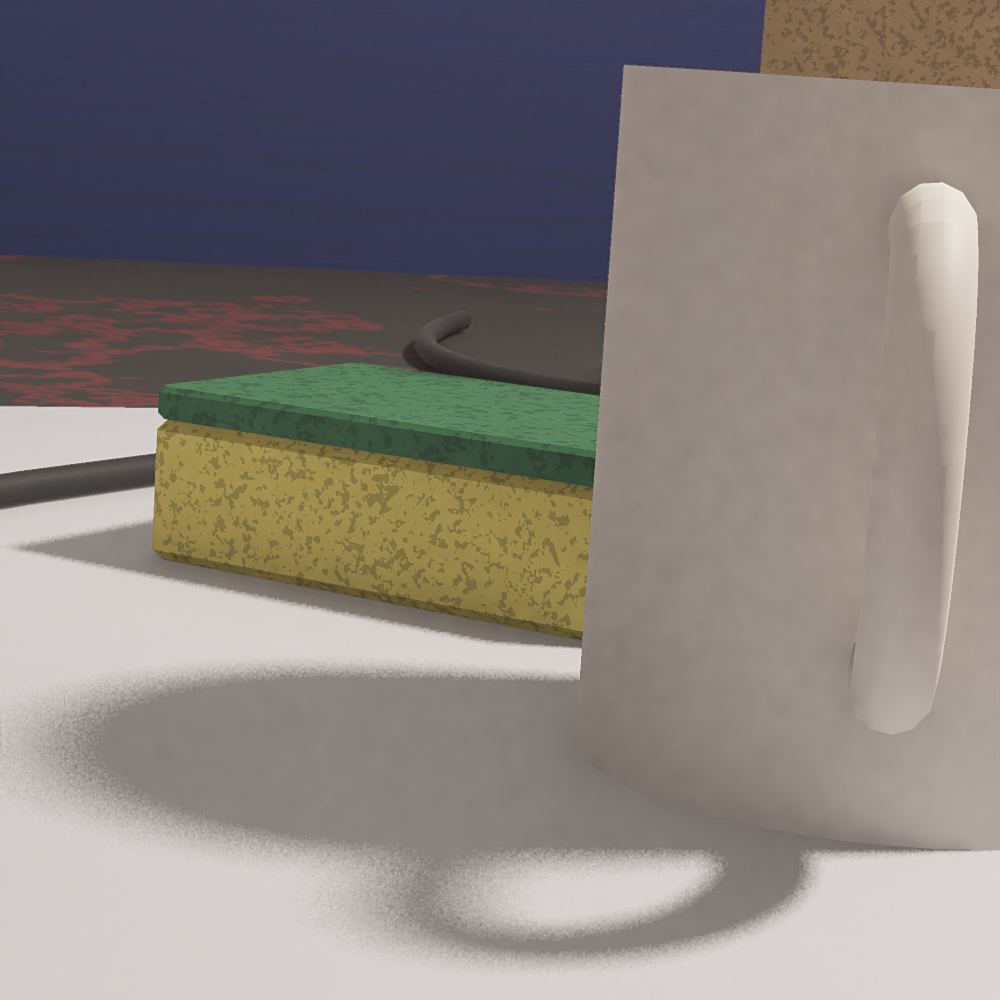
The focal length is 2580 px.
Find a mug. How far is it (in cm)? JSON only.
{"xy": [787, 458], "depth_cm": 31.9}
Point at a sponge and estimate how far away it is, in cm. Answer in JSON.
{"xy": [385, 488], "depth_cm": 44.1}
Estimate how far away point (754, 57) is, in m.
1.15
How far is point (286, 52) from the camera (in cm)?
110.3
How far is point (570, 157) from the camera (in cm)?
114.0
